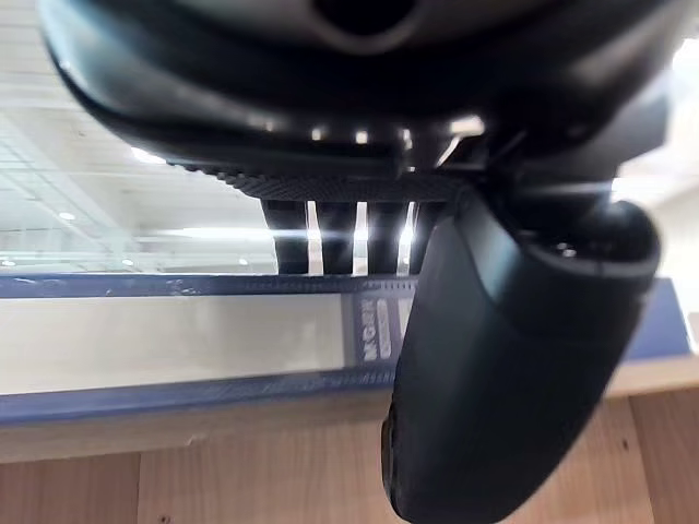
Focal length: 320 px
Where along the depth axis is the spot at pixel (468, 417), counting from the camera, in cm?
5 centimeters.
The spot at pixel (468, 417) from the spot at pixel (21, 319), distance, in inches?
4 inches.
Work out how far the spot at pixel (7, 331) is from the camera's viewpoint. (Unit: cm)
8 centimeters.
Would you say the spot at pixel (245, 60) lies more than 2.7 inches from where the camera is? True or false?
False.
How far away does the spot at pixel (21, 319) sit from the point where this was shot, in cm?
8 centimeters.
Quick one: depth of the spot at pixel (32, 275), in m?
0.09 meters.
